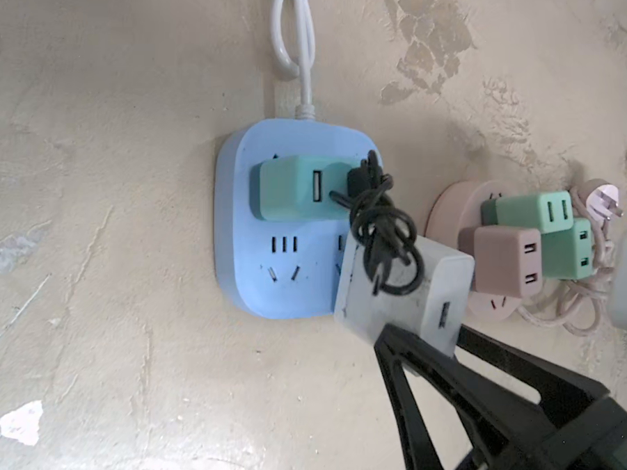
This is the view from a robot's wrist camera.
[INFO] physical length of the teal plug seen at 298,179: 4.4cm.
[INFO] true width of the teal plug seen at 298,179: 3.0cm.
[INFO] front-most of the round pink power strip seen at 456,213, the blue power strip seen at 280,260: The blue power strip.
